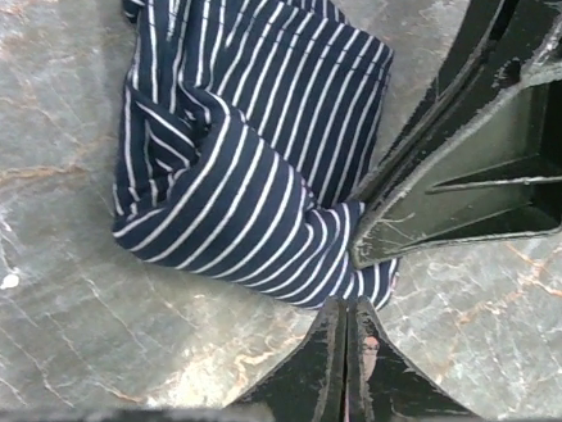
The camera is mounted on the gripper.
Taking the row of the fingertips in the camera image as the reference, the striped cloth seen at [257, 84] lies above it.
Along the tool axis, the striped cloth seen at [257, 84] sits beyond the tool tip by 4.3 inches.
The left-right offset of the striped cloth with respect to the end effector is 1.4 inches to the left.
